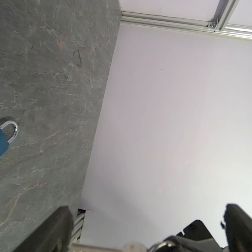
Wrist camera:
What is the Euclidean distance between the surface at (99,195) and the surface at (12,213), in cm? 38.4 centimeters.
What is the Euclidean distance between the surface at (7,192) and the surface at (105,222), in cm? 44.1 centimeters.
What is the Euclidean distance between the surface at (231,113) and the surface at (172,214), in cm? 40.2 centimeters.
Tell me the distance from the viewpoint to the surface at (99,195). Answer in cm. 69.1 centimeters.
